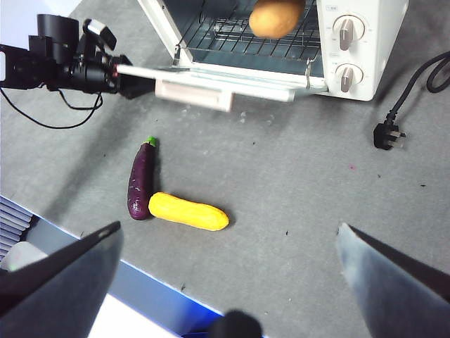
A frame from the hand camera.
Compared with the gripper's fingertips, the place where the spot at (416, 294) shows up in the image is lower.
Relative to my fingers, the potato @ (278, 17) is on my right.
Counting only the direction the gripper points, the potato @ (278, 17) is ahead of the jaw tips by 30.5 cm.
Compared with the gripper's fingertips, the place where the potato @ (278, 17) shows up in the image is higher.
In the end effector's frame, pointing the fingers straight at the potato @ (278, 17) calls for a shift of 5.7 cm to the right and 10.3 cm up.
